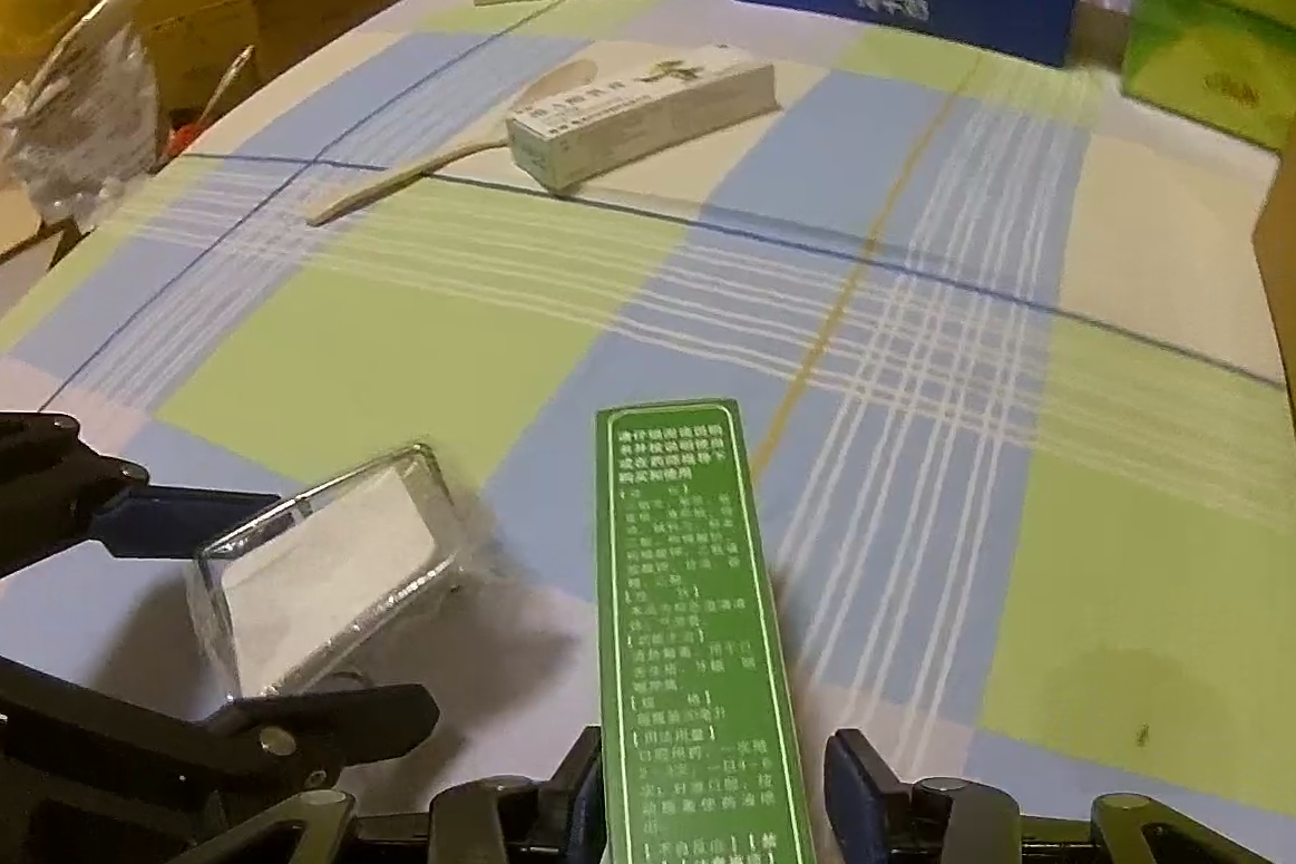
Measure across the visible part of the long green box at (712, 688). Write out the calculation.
Physical size ~ 2.8 cm
Edge pixels: (602, 695), (787, 684)
Size in pixels = sqrt((787 - 602)**2 + (695 - 684)**2) = 185 px
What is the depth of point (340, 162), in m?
0.365
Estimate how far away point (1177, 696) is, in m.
0.194
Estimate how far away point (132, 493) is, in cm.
16.0
